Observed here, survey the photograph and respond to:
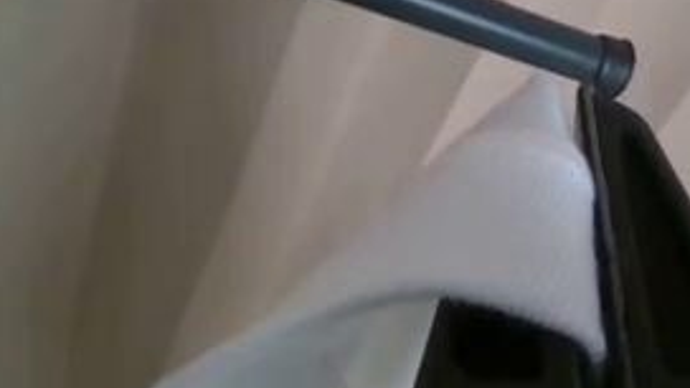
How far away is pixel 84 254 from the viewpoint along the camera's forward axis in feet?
2.98

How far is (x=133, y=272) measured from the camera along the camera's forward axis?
36.32 inches

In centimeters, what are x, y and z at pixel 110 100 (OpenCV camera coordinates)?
(-19.0, -8.0, 74.3)

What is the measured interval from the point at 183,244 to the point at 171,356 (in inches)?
8.25

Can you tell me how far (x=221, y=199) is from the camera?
816mm

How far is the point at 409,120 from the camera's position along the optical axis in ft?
2.31

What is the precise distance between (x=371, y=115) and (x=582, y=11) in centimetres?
20.4

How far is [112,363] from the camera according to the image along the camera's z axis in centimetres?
106.7

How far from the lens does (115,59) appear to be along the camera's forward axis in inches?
27.92

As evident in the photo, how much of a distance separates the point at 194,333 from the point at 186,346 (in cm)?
2.9

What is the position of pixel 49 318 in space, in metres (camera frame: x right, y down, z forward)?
(-0.318, 0.136, 1.008)

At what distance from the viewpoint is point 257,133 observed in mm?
745

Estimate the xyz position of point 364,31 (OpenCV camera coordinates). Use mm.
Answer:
(17, -126, 646)

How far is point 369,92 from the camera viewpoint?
2.258ft

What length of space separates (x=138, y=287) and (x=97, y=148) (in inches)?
8.15

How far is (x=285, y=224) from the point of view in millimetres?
832
